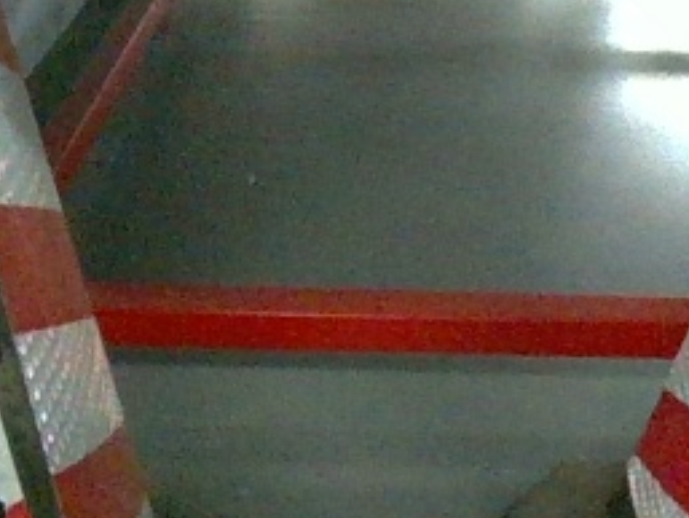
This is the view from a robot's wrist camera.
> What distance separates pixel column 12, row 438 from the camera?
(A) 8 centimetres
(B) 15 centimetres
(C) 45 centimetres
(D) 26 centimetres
(C) 45 centimetres
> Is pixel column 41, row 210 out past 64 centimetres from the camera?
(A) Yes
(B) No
(B) No
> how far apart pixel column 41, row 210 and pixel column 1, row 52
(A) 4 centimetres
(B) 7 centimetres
(B) 7 centimetres
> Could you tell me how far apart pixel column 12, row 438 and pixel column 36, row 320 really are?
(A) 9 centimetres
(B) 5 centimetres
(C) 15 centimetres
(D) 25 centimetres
(B) 5 centimetres
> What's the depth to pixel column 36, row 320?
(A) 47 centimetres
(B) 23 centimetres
(A) 47 centimetres
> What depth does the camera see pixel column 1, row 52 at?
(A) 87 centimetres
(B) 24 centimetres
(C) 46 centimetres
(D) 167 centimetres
(C) 46 centimetres
